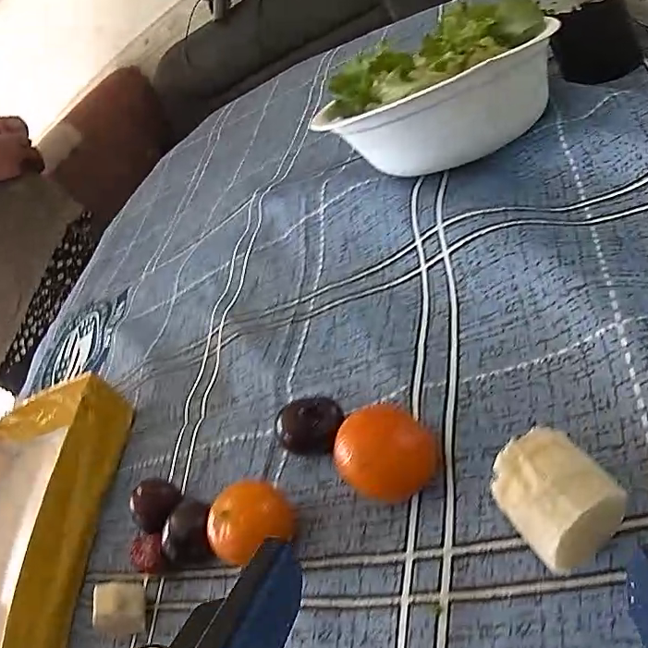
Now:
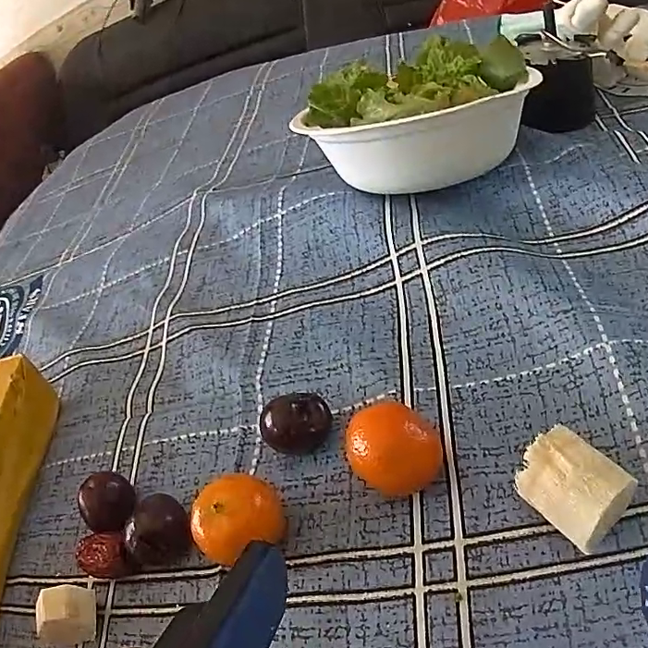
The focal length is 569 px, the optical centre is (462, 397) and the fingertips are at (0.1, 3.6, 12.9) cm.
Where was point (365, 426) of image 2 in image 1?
[351, 432]
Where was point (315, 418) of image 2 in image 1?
[325, 421]
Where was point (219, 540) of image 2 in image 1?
[225, 544]
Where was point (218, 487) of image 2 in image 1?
[228, 494]
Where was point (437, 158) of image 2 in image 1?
[455, 131]
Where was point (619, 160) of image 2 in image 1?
out of view
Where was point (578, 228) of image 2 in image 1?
[611, 188]
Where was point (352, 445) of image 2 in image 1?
[337, 452]
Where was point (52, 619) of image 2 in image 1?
[103, 614]
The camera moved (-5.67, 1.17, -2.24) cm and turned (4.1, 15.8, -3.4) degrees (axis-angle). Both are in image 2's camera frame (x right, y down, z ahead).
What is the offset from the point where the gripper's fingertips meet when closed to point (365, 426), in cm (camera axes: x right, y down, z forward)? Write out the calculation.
Same point in image 1: (351, 432)
Lens distortion: small
With the camera's turn undone = (351, 432) rotated by (-4.1, -15.8, 3.4) degrees = (169, 467)
Shift in x = 169 - 365 = -196 px
Pixels from centre = 169 - 462 = -293 px
Depth = (focal length * move right - pixels from centre * move ahead) / shift = (569 * (-5.67) - (-293) * (-2.24)) / (-196) = (-3226.23 - 656.32) / (-196) = -3882.55 / (-196) = 19.8 cm
Right of the camera = (x - centre x) * depth / focal length = (365 - 462) * 19.8 / 569 = -3.4 cm
Down from the camera = (y - centre y) * depth / focal length = (426 - 397) * 19.8 / 569 = 1.0 cm
Offset = (right, down, depth) - fingertips = (-3.4, 1.0, 19.8) - (0.1, 3.6, 12.9) = (-3.5, -2.6, 6.9) cm
Between the fingers? no
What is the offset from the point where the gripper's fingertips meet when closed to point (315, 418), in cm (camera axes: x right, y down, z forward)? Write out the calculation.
Same point in image 1: (325, 421)
Lens distortion: small
With the camera's turn undone = (325, 421) rotated by (-4.1, -15.8, 3.4) degrees = (138, 453)
Shift in x = 138 - 315 = -177 px
Pixels from centre = 138 - 462 = -324 px
Depth = (focal length * move right - pixels from centre * move ahead) / shift = (569 * (-5.67) - (-324) * (-2.24)) / (-177) = (-3226.23 - 725.76) / (-177) = -3951.99 / (-177) = 22.3 cm
Right of the camera = (x - centre x) * depth / focal length = (315 - 462) * 22.3 / 569 = -5.8 cm
Down from the camera = (y - centre y) * depth / focal length = (418 - 397) * 22.3 / 569 = 0.8 cm
Offset = (right, down, depth) - fingertips = (-5.8, 0.8, 22.3) - (0.1, 3.6, 12.9) = (-5.9, -2.8, 9.4) cm
Between the fingers? no
